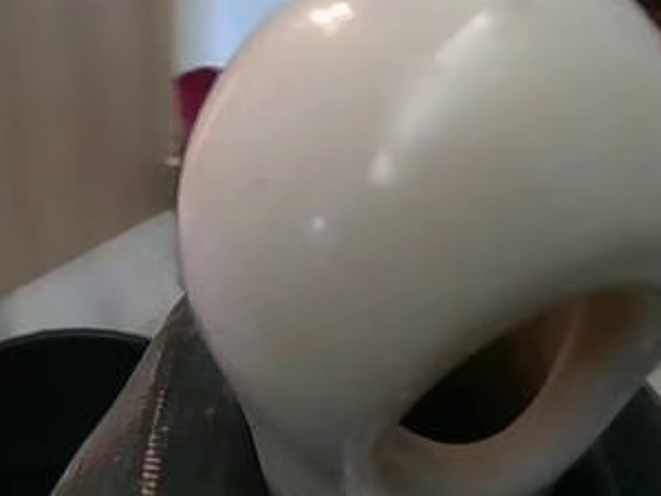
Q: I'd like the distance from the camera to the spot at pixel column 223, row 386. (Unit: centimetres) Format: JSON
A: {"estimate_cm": 6.8}
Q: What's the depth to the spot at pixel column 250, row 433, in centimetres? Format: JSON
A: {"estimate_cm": 6.4}
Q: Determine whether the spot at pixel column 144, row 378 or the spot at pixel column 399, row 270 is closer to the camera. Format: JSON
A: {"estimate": "spot at pixel column 399, row 270"}
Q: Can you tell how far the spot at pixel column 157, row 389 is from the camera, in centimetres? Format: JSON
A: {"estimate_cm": 7.1}
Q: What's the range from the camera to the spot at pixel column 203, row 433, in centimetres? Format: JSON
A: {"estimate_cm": 6.4}
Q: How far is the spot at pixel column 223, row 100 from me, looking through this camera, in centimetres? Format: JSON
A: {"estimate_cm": 6.5}
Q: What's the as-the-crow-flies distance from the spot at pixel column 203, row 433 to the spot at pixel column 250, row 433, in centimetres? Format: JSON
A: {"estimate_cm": 0.4}
